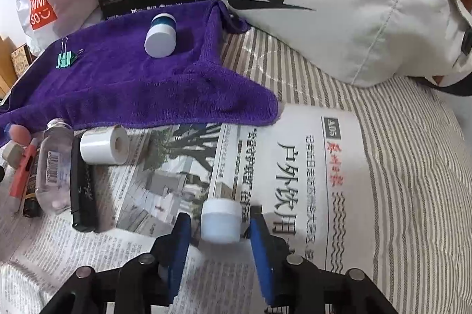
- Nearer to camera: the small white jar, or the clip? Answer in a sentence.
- It's the small white jar.
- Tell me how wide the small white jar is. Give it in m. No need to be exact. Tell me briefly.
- 0.02 metres wide.
